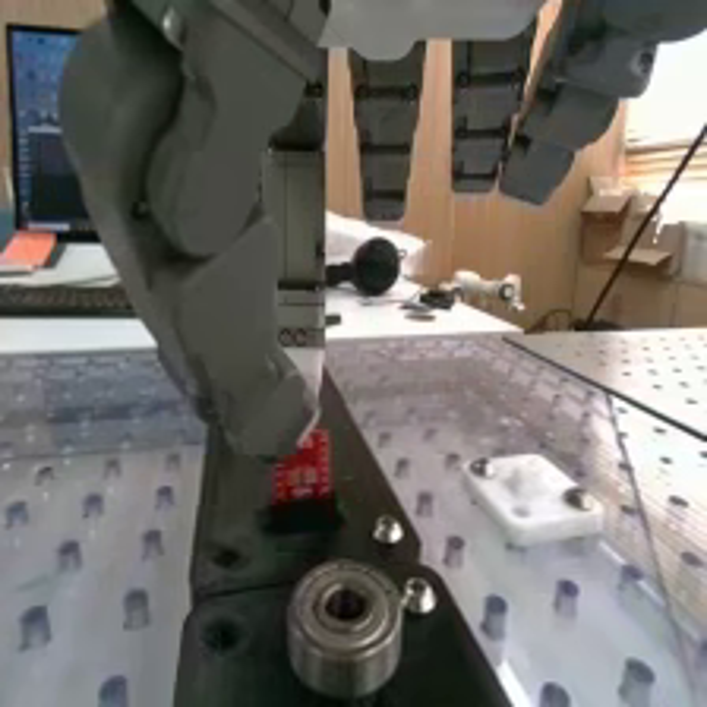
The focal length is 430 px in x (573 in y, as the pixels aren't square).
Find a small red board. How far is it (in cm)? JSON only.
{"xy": [304, 468], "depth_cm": 14.6}
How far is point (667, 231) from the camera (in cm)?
254.6
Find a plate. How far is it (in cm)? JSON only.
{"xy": [254, 591], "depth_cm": 11.6}
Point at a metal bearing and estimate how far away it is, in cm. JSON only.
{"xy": [345, 629], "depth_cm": 8.4}
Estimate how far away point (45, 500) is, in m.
0.165
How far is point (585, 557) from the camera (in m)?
0.145
